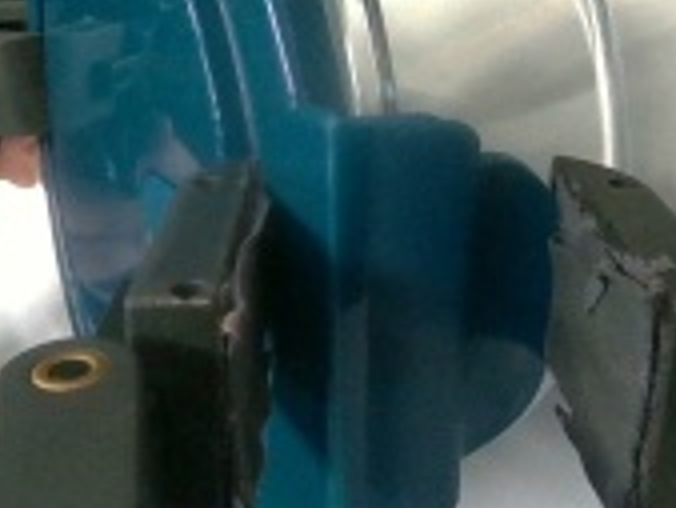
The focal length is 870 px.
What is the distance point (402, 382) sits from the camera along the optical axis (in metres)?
0.09

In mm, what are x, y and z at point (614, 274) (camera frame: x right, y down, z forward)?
(26, 2, 82)

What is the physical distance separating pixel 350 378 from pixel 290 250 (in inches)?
0.58

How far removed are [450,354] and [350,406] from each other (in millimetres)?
12

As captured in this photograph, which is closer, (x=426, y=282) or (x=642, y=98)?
(x=426, y=282)

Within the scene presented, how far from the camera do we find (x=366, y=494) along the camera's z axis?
3.79 inches

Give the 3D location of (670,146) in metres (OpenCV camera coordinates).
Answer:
(0.072, -0.024, 0.189)

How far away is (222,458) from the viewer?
0.236ft

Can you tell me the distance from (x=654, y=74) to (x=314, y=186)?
0.461 ft

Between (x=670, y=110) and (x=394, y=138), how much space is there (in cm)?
12.8

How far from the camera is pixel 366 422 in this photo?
0.09 metres

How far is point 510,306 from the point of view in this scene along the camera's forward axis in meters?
0.10

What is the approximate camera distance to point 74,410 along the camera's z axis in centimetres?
6.2

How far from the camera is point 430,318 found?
9.3 cm

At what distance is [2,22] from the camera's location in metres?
0.24

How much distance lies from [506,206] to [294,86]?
0.092 ft

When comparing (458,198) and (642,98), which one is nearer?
(458,198)

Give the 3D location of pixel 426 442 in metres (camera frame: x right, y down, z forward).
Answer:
(0.010, 0.020, 0.097)

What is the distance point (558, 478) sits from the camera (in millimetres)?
185
